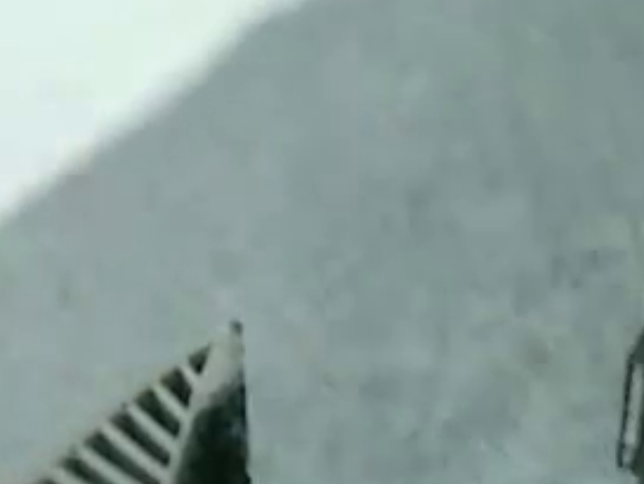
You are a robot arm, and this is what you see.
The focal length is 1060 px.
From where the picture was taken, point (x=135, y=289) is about 17.4 in away.
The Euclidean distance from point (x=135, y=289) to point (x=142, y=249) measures 0.8 in.
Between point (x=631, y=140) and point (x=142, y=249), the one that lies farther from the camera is point (x=142, y=249).
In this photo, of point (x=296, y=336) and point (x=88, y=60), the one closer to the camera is point (x=296, y=336).
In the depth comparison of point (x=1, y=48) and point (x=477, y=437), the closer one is point (x=477, y=437).
